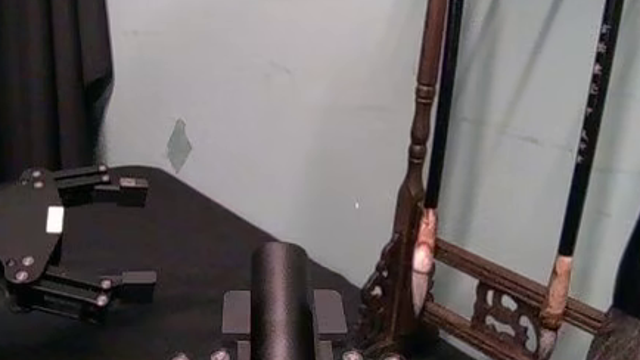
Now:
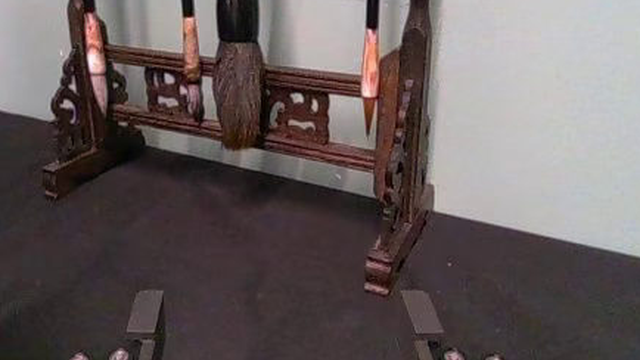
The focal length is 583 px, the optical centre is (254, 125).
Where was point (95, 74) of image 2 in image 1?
[419, 272]
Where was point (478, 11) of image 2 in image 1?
out of view
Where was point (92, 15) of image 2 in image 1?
[432, 211]
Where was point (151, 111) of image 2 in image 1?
[474, 328]
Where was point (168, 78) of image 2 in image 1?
[508, 302]
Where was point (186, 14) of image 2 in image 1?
[563, 251]
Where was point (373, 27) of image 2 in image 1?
out of view
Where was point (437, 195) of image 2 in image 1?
out of view
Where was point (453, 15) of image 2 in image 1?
out of view
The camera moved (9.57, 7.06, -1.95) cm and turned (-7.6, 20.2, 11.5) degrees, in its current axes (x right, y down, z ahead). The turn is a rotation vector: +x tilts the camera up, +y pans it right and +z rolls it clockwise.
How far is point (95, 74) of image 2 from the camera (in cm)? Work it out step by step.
In image 1: (419, 272)
Lens distortion: small
With the camera's turn undone = (419, 272) rotated by (7.6, -20.2, -11.5) degrees = (226, 174)
Disparity in x = 226 - 95 = 131 px
Pixels from centre = 226 - 254 = -28 px
Depth = (focal length * move right - pixels from centre * move ahead) / disparity = (583 * 9.57 - (-28) * (-1.95)) / 131 = (5579.31 - 54.6) / 131 = 5524.71 / 131 = 42.2 cm
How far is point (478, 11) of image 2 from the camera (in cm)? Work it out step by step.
In image 1: out of view, so can't triangulate
Depth by eye ~ 33.9 cm
